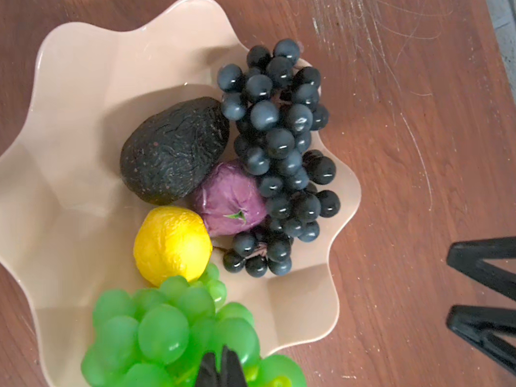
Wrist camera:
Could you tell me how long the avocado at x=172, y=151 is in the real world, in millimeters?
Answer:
80 mm
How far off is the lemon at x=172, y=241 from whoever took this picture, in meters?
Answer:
0.210 m
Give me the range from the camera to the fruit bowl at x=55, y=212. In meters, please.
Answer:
0.207 m
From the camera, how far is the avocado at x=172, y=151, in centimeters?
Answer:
20.9 cm
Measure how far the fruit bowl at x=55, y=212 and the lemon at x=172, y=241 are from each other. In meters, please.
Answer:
0.075 m
